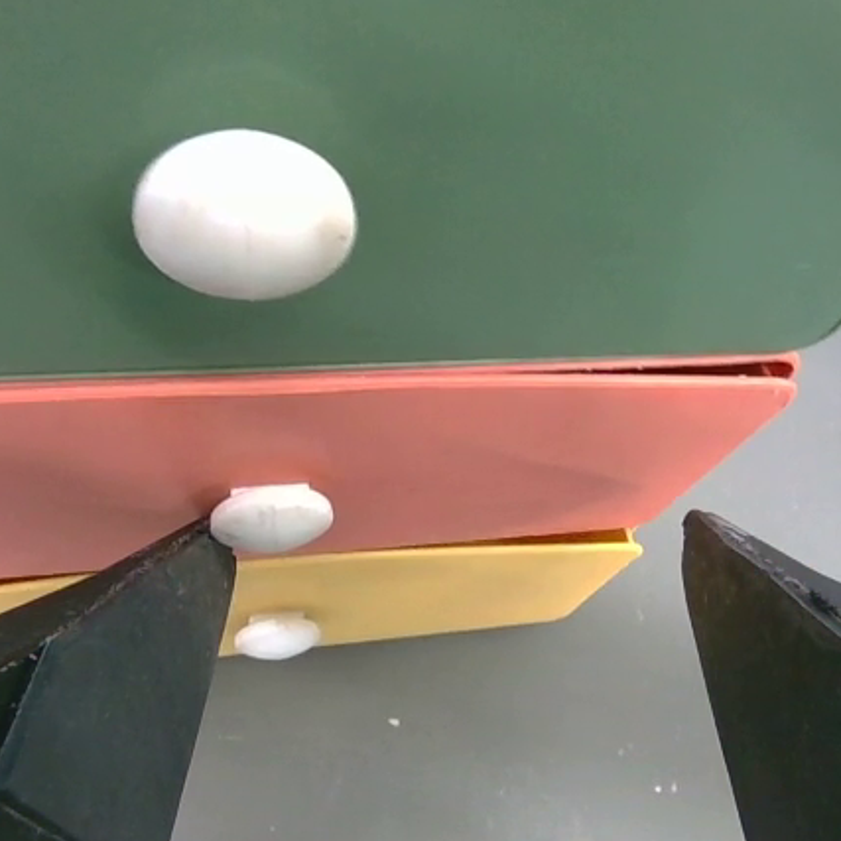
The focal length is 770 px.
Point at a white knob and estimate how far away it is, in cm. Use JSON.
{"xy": [245, 215], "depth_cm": 7.2}
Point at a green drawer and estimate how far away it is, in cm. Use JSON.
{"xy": [611, 158], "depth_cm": 8.2}
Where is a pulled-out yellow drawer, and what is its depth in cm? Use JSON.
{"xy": [406, 591], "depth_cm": 19.6}
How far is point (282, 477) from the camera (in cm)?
13.3
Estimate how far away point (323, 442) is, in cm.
12.4
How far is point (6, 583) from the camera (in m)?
0.159
